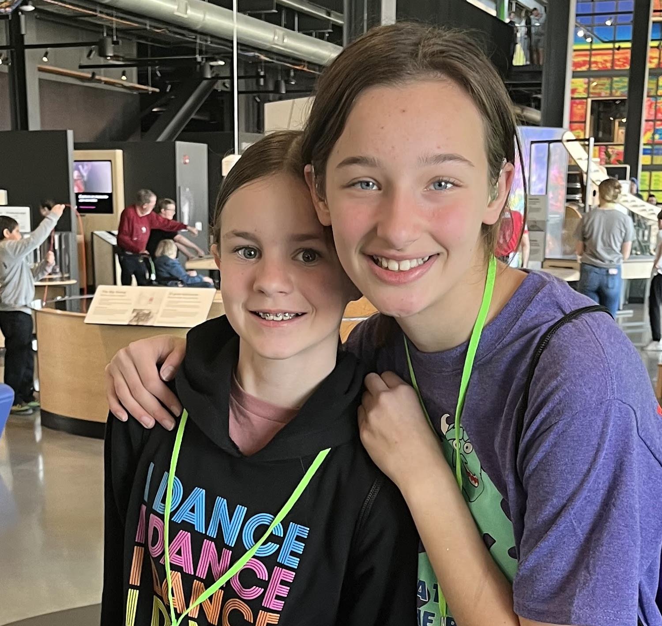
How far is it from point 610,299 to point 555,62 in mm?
5735

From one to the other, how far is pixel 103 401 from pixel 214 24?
812 cm

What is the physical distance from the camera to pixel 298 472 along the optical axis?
1.22 metres

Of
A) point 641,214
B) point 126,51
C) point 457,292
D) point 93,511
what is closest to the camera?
point 457,292

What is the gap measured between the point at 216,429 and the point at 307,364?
0.59 ft

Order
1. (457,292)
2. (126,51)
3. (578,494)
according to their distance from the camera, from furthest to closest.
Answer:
(126,51)
(457,292)
(578,494)

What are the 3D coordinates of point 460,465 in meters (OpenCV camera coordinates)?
(0.19, 0.23, 1.17)

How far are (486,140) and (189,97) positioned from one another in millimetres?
18326

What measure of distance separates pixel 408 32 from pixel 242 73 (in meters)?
20.2

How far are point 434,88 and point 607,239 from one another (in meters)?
7.63

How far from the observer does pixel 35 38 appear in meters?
15.7

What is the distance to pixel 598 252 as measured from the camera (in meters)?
8.22

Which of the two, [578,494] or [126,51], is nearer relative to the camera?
[578,494]

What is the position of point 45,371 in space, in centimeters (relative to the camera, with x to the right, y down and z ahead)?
(-211, 43, 577)

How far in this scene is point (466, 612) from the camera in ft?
3.48

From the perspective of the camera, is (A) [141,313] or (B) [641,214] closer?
(A) [141,313]

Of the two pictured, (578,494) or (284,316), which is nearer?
(578,494)

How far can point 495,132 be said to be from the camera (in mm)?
1111

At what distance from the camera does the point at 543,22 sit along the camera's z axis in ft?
61.9

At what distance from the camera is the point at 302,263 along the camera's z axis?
1.20m

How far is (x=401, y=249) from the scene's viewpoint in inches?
40.1

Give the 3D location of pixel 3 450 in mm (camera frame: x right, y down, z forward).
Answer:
(-2308, 971, 5508)

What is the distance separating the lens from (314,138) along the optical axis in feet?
3.78
